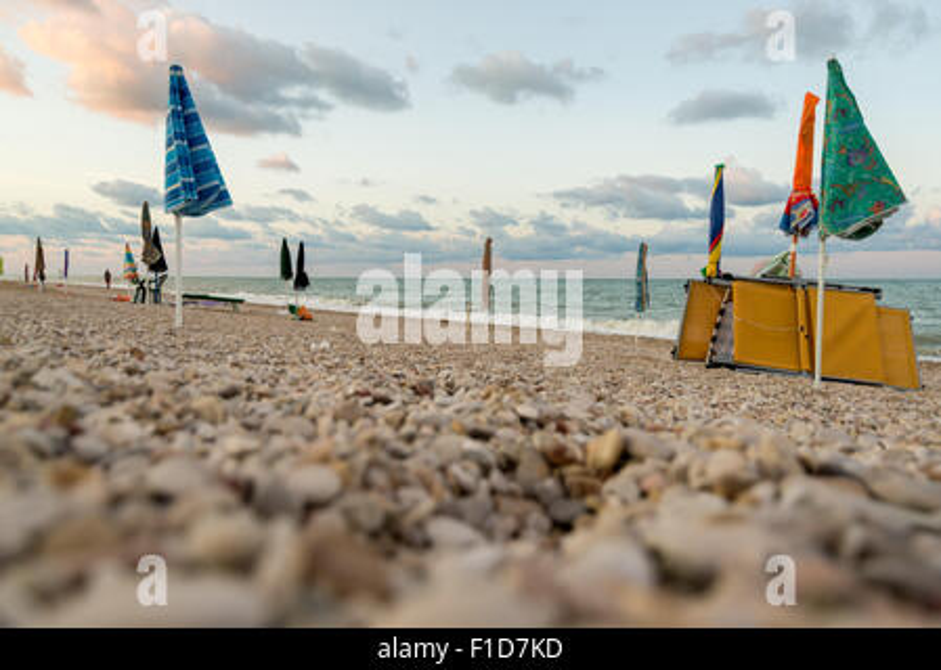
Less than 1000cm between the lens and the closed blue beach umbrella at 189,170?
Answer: yes
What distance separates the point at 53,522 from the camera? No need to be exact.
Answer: 117cm
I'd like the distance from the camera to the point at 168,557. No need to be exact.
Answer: 115cm
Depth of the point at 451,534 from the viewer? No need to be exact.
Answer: 135cm
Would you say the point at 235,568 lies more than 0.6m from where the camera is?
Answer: yes
